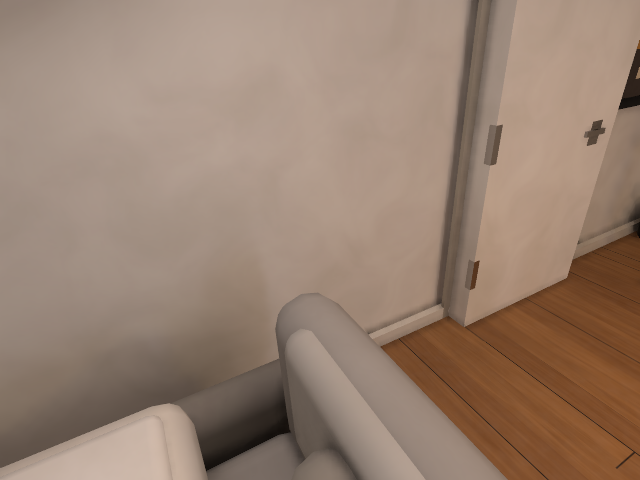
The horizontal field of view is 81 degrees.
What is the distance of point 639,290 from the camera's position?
238.0cm

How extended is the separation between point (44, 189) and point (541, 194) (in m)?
2.206

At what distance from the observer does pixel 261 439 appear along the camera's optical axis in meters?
1.203

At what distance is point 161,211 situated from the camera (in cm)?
129.4

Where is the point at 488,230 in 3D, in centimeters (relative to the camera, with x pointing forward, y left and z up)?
(191.0, -86.3, 4.9)

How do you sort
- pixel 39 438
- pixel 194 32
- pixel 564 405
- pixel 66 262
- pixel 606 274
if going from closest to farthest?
pixel 194 32 → pixel 66 262 → pixel 39 438 → pixel 564 405 → pixel 606 274

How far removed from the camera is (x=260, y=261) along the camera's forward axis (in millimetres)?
1564

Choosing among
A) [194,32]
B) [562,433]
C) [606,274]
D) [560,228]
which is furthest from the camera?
[606,274]

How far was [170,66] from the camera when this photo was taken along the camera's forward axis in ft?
3.734

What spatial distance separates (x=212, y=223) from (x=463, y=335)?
5.012ft

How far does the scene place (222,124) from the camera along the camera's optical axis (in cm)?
127.6

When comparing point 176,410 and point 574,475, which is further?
point 574,475

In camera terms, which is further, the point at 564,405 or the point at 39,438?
the point at 564,405

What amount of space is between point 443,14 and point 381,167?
651mm

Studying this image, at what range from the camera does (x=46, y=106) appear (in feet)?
3.402

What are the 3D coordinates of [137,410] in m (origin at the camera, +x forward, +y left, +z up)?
(1.567, 0.767, -0.717)

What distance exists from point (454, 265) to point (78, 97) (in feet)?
6.086

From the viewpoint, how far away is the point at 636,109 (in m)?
2.475

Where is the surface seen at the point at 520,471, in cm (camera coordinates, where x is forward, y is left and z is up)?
(143.7, -77.3, -89.2)

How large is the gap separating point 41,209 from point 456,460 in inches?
49.80

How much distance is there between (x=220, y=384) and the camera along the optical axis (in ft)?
3.868

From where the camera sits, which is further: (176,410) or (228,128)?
(228,128)

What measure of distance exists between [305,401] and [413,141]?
127.5 centimetres
